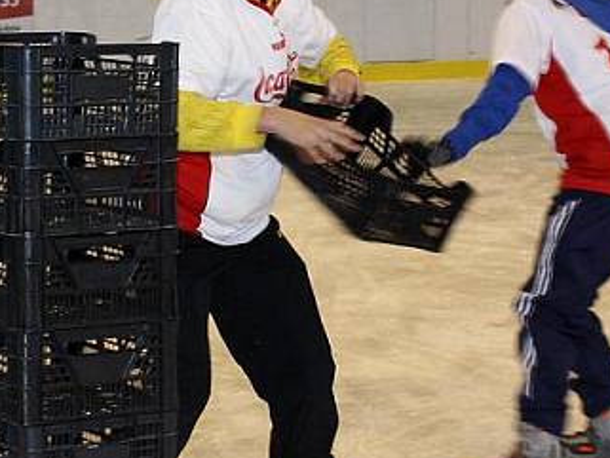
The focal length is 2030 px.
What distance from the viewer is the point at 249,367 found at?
15.0ft

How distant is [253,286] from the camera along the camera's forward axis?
4443 millimetres

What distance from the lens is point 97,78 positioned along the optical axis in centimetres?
293

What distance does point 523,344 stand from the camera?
5.32 m

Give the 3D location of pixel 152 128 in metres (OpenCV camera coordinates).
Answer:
(-0.22, -0.15, 3.01)

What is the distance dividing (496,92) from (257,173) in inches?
34.5

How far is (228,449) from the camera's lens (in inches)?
224

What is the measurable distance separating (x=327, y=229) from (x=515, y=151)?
11.3 feet

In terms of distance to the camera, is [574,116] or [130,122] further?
[574,116]

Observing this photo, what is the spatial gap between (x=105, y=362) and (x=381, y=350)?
415 cm

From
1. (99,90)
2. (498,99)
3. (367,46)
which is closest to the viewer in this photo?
(99,90)

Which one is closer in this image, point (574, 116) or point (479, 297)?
point (574, 116)

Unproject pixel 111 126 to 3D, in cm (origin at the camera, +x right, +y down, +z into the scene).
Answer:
(-28, -15, 297)

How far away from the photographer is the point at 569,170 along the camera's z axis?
17.4 ft

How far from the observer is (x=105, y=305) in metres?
2.98

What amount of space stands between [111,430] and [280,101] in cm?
142

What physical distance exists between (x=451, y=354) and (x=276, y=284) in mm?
2631

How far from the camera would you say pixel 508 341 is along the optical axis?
23.8 ft

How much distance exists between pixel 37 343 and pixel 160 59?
1.50ft

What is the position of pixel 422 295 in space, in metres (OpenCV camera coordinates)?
(0.47, 0.27, 8.10)

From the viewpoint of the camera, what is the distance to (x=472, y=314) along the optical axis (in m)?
7.72

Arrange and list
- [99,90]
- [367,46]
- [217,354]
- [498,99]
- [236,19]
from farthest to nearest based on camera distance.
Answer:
1. [367,46]
2. [217,354]
3. [498,99]
4. [236,19]
5. [99,90]
